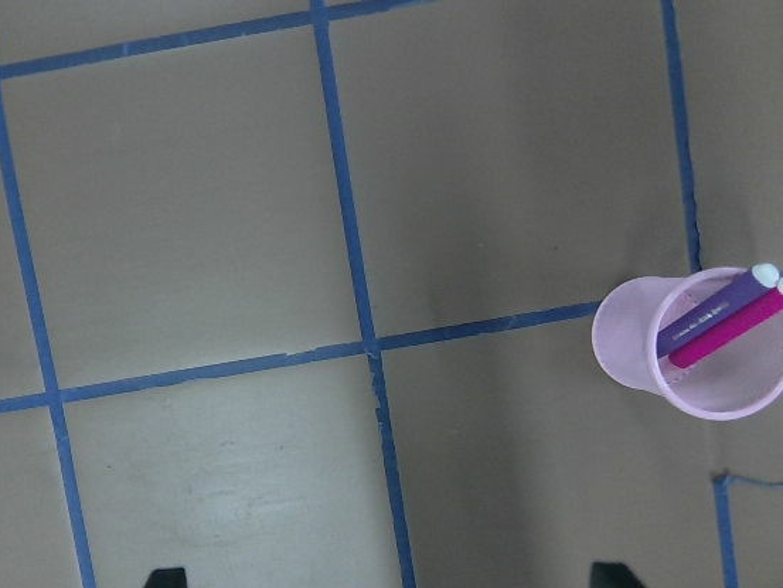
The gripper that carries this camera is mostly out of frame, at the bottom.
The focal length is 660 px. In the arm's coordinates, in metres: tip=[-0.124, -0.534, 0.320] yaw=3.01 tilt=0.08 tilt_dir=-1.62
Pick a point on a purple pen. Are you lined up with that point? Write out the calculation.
Purple pen: at (762, 276)
Where the gripper would land: (357, 405)
Error right in the picture ≈ 0.232 m
Error up in the picture ≈ 0.083 m
Picture right, in the arm's axes = (cos(yaw), sin(yaw)) = (cos(3.01), sin(3.01)) = (-0.991, 0.131)
Picture up, in the arm's axes = (-sin(yaw), cos(yaw)) = (-0.131, -0.991)
Move = error right · picture right + error up · picture up = 0.232 · (-0.991, 0.131) + 0.083 · (-0.131, -0.991) = (-0.241, -0.052) m
Goal = tip + move = (-0.124, -0.534) + (-0.241, -0.052) = (-0.365, -0.586) m
Distance to move = √((-0.241)² + (-0.052)²) = 0.247 m
Lined up (within 0.02 m)? 0.247 ≥ 0.02, so no
